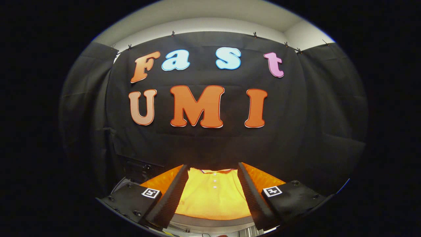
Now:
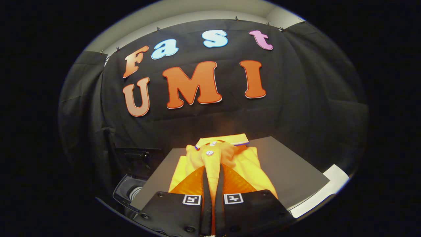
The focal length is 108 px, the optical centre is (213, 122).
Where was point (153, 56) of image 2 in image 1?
[163, 67]
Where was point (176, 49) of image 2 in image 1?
[187, 64]
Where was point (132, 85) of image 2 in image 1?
[138, 93]
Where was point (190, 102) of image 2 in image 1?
[193, 124]
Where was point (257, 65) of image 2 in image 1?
[263, 94]
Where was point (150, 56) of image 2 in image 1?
[161, 66]
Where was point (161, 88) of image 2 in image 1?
[167, 103]
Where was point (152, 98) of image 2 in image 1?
[157, 112]
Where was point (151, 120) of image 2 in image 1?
[153, 131]
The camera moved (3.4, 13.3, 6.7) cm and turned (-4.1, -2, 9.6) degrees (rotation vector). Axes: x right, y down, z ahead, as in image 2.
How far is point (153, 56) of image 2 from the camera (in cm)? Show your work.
Match in image 1: (163, 67)
Lens distortion: too large to triangulate
Depth by eye: about 64.1 cm
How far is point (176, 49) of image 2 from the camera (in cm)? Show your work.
Match in image 1: (187, 64)
Lens distortion: too large to triangulate
Depth by eye: about 63.4 cm
